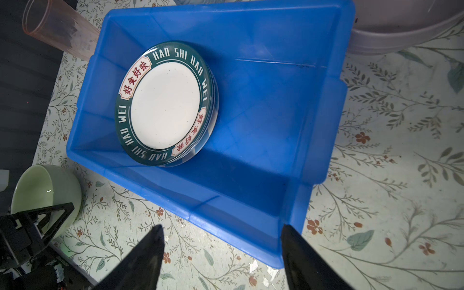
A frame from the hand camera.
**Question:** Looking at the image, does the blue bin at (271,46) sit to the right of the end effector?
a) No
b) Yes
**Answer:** b

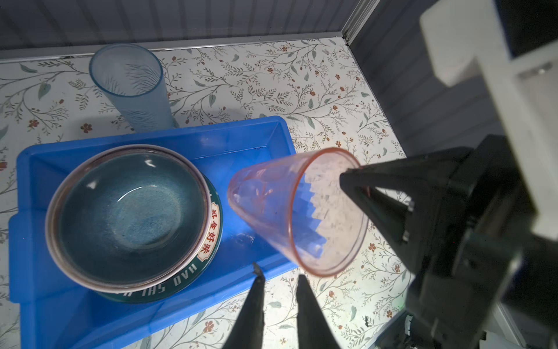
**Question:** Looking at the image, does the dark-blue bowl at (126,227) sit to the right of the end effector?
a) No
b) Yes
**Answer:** a

